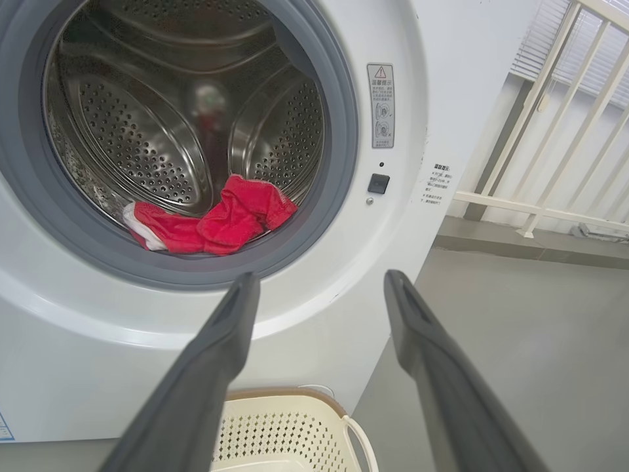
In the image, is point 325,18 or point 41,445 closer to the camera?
point 325,18

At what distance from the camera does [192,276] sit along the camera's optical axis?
0.369 metres

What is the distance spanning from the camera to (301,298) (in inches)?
16.27

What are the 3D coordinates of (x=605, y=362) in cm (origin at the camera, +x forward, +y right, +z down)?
(88.4, 83.6, 36.5)

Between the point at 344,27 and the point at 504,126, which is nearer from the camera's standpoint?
the point at 344,27

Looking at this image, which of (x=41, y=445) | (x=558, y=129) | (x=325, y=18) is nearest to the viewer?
(x=325, y=18)

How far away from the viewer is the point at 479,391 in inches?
2.43

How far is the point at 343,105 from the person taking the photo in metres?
0.299

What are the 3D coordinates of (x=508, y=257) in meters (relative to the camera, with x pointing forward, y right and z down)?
(1.369, 0.840, 0.098)

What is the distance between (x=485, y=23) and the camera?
27.5 cm

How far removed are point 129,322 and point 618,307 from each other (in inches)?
62.63

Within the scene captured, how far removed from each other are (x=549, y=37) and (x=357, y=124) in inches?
48.18

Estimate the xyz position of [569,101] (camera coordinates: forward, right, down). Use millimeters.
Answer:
(1140, 951, -501)

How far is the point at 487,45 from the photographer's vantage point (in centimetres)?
28.5

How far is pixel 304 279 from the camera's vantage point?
40.2 centimetres

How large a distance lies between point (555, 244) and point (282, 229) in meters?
1.531

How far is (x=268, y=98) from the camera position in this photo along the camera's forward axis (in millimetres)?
529

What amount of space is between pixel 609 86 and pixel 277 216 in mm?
1463

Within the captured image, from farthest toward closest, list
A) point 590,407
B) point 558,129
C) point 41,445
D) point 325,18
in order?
point 558,129 > point 590,407 > point 41,445 > point 325,18

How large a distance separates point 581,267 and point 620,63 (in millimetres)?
850

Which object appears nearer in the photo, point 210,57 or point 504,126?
point 210,57

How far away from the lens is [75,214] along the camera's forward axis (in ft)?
1.038

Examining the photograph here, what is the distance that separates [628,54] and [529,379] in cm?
122.7
